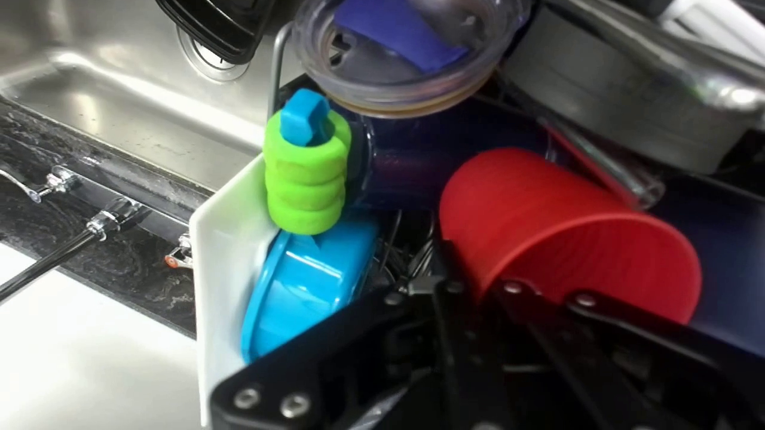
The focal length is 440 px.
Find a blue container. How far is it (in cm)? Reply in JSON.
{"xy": [311, 286], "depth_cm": 21.9}
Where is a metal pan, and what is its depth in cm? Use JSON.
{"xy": [615, 89], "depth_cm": 12.9}
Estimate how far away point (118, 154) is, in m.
0.57
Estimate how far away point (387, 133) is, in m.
0.20
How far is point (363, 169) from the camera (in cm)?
20.4
